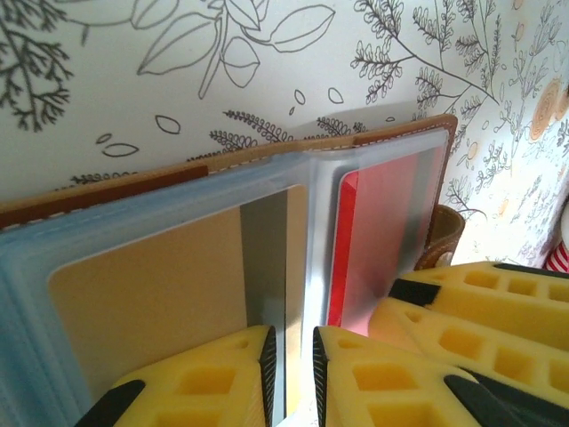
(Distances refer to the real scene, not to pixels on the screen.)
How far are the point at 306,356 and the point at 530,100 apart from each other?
0.632 feet

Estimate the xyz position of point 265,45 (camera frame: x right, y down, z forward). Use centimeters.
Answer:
(-0.5, -3.7, 7.6)

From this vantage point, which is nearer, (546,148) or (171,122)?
(171,122)

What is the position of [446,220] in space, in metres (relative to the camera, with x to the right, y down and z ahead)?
(0.067, 0.003, 0.144)

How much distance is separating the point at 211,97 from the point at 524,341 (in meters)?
0.10

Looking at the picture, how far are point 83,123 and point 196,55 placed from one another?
0.081 feet

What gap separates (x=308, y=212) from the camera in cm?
8.9

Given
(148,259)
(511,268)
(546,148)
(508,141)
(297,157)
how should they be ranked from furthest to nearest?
(546,148), (508,141), (511,268), (297,157), (148,259)

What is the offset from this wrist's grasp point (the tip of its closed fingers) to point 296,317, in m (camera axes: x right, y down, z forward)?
(0.001, -0.005, 0.006)

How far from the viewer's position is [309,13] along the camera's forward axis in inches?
3.16

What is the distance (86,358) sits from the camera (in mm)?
61

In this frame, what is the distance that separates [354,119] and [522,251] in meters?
0.32

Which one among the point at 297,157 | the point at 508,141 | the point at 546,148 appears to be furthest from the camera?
the point at 546,148

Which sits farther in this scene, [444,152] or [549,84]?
[549,84]

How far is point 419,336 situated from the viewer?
3.74 inches

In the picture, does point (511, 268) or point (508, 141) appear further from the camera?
point (508, 141)

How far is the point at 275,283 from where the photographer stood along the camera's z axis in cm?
8.9

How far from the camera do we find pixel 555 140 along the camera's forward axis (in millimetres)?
263

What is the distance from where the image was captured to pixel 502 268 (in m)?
0.12

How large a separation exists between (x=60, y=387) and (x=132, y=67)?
0.06 meters

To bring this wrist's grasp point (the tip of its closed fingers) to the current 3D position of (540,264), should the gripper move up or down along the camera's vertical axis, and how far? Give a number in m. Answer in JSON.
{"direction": "down", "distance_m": 0.029}

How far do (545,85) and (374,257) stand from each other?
177mm

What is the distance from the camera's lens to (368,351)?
7.3 centimetres

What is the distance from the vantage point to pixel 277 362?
10.1cm

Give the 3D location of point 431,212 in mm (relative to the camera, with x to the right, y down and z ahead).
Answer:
(57, -1, 137)

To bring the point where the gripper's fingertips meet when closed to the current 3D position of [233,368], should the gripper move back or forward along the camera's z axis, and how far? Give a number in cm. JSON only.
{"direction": "back", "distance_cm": 2.5}

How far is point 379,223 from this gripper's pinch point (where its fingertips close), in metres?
0.04
